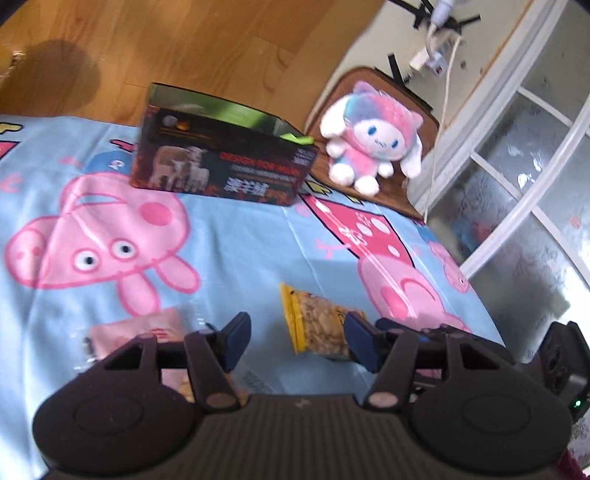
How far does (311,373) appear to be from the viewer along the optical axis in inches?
7.16

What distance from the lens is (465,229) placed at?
25.58 inches

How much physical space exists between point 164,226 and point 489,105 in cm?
82.1

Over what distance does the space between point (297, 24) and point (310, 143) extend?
9.99 inches

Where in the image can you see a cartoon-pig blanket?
(240, 236)

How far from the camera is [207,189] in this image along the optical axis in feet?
0.86

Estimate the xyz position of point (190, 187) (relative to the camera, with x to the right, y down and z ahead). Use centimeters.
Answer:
(-11.0, -6.6, 25.2)

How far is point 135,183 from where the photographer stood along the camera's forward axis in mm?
218

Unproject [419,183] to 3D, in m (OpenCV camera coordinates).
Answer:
(0.341, -0.204, 0.726)

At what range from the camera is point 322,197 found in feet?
1.37

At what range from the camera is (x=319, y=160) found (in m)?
0.52

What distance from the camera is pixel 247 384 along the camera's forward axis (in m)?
0.15

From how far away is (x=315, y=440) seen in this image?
0.05m

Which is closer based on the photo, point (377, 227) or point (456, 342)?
point (456, 342)

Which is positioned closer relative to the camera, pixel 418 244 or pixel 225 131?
pixel 225 131

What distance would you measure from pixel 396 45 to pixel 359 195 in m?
0.34

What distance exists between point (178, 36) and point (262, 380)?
459 mm

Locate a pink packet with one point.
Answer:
[148,328]

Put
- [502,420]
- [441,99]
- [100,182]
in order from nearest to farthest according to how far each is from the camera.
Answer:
[502,420], [100,182], [441,99]

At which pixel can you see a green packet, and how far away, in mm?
(243, 112), 331 mm
